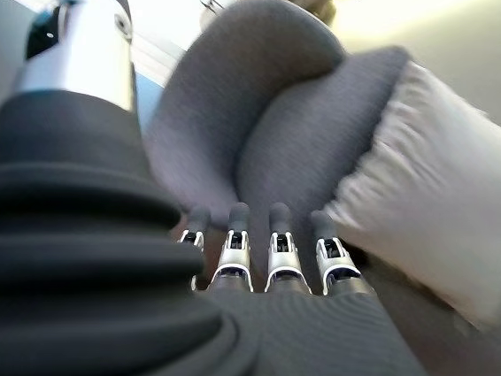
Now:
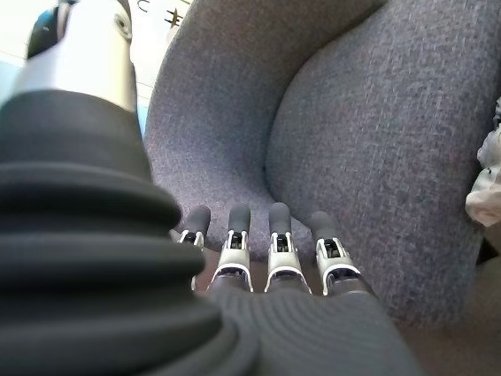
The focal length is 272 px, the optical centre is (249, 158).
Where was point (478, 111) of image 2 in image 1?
[343, 167]
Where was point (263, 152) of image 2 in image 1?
[238, 147]
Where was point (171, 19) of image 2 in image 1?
[204, 2]
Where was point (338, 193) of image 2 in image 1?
[262, 192]
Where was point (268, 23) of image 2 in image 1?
[260, 54]
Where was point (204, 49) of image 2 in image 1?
[212, 57]
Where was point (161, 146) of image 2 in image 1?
[161, 123]
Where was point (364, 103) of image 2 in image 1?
[295, 139]
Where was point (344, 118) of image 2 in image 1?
[283, 144]
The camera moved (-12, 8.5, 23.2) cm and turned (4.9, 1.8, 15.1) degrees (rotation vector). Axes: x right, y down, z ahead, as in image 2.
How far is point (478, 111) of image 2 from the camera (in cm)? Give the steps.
In image 1: (343, 167)
Lens distortion: too large to triangulate
Depth by eye ~ 38.6 cm
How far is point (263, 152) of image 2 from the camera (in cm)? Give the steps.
In image 1: (238, 147)
Lens distortion: small
Corrected for the turn = (238, 147) rotated by (-4.9, -1.8, -15.1) degrees = (230, 174)
Shift in x = 230 - 263 = -33 px
Pixels from centre = 230 - 249 = -19 px
Depth = (focal length * move right - pixels from centre * move ahead) / shift = (272 * (-12) - (-19) * 23.2) / (-33) = (-3264 - (-440.8)) / (-33) = -2823.2 / (-33) = 85.6 cm
